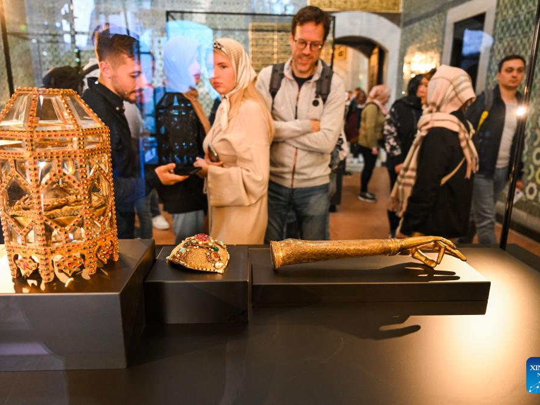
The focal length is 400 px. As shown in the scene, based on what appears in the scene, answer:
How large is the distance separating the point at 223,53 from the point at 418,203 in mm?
1568

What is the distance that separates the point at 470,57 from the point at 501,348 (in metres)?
2.03

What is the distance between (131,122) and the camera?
2.15 meters

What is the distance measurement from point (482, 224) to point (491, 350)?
6.16 ft

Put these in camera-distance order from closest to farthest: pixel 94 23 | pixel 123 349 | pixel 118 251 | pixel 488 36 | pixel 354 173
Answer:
pixel 123 349, pixel 118 251, pixel 94 23, pixel 488 36, pixel 354 173

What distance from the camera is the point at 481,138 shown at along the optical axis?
2.61 meters

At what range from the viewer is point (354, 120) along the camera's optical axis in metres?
2.98

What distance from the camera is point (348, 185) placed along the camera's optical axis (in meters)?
3.16

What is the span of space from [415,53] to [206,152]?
5.06 ft

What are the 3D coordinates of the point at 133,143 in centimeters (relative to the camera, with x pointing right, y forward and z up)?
(-74, 218, 32)

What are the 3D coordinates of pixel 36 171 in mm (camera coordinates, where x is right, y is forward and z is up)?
(-576, 990, 77)

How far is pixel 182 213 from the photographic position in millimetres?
2387

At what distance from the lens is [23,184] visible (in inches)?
39.9

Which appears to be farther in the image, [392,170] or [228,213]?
[392,170]

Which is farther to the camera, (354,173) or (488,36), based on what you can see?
(354,173)

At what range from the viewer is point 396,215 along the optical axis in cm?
284

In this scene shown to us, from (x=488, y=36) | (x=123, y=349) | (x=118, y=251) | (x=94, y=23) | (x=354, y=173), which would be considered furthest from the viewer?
(x=354, y=173)

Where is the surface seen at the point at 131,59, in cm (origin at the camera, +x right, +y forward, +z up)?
(-72, 209, 74)

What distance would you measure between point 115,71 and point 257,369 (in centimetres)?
171

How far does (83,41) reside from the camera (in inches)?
83.4

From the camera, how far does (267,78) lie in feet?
7.53

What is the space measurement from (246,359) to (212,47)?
1.70 m

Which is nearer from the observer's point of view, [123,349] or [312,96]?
[123,349]
